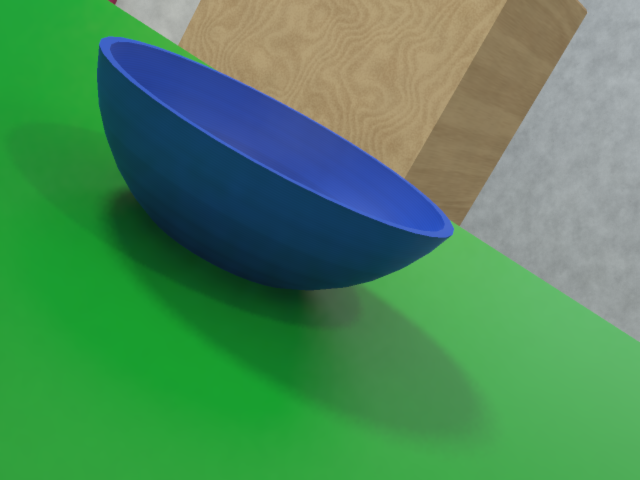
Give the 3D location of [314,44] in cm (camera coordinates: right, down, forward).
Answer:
(-0.8, -27.3, 142.0)

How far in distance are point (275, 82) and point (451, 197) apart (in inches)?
13.53

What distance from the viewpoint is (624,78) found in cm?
366.0

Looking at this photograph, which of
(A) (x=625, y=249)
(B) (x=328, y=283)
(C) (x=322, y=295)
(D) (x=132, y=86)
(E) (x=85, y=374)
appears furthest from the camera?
(A) (x=625, y=249)

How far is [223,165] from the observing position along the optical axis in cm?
23.6

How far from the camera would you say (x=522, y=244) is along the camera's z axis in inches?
150.47

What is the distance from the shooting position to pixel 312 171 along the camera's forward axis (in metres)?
0.34

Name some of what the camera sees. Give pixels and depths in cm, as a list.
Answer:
- bowl (246, 194): 23.9 cm

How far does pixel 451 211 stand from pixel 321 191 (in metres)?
1.32

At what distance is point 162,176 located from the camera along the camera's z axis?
9.76 inches

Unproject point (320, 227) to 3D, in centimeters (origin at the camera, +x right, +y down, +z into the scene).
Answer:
(0.0, -0.3, 24.3)

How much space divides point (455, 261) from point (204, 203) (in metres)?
0.21

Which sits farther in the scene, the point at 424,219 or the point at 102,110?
the point at 424,219

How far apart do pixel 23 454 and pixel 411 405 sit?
0.400 ft

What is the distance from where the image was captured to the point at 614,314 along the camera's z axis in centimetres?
352.6

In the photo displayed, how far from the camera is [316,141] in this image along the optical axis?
338mm

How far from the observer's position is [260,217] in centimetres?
24.2
